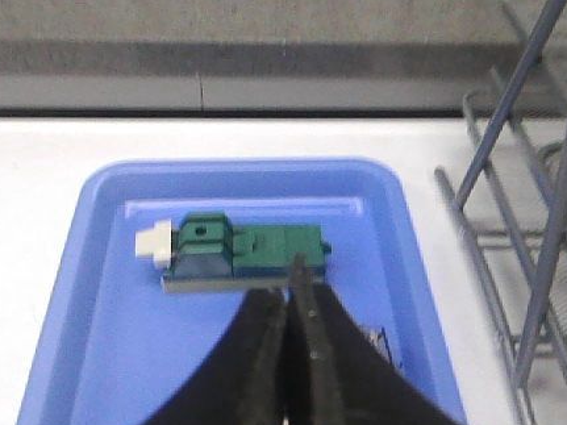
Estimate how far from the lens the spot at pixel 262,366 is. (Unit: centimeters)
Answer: 8.9 cm
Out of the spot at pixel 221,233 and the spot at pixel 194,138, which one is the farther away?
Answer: the spot at pixel 194,138
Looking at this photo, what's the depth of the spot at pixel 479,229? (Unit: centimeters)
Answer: 52.0 cm
